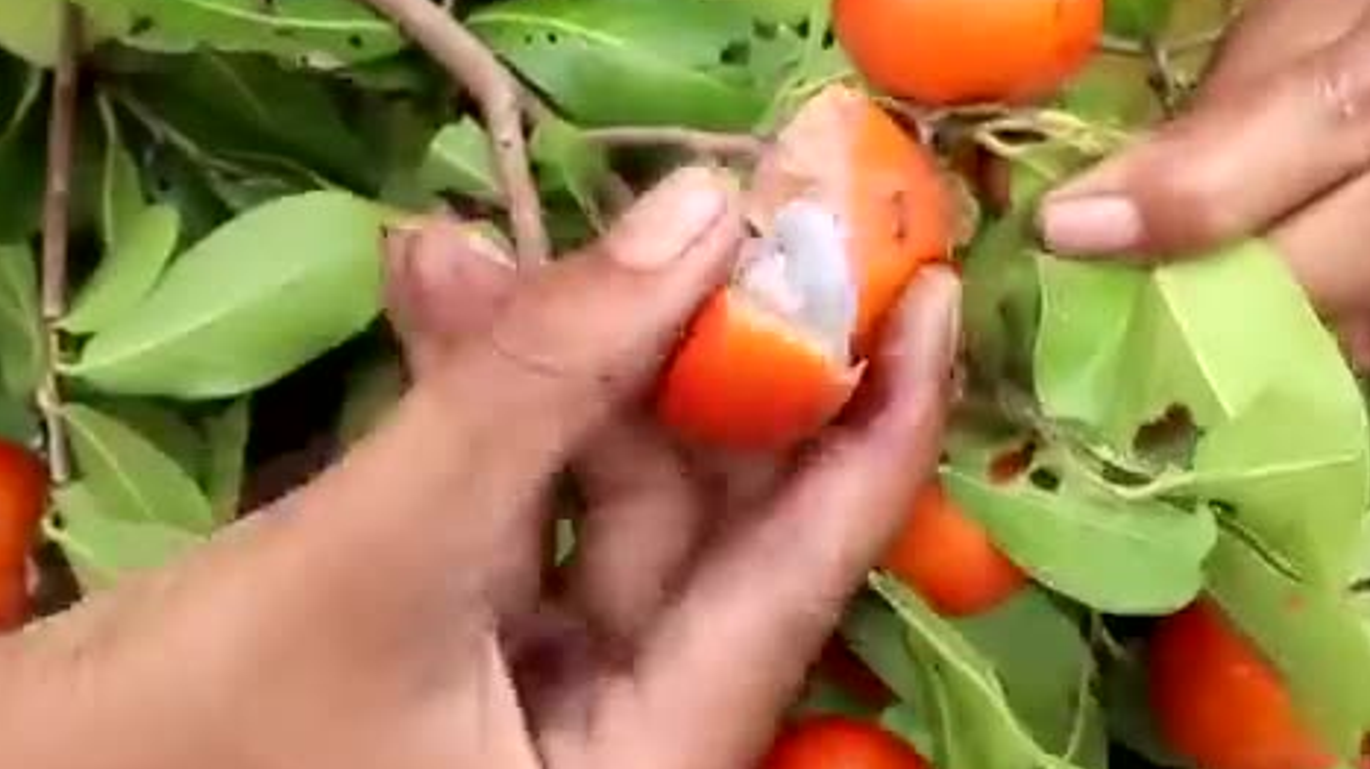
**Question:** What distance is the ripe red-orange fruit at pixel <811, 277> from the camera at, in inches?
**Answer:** That's 28.6 in.

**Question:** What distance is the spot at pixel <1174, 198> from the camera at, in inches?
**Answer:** That's 30.5 in.

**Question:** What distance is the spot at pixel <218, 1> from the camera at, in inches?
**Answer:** That's 31.3 in.

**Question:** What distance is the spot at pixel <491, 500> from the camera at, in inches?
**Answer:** That's 28.9 in.

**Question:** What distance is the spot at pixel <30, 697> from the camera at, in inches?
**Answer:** That's 30.2 in.

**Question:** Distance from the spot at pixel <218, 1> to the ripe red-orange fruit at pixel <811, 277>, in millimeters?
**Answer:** I'd say 130 mm.

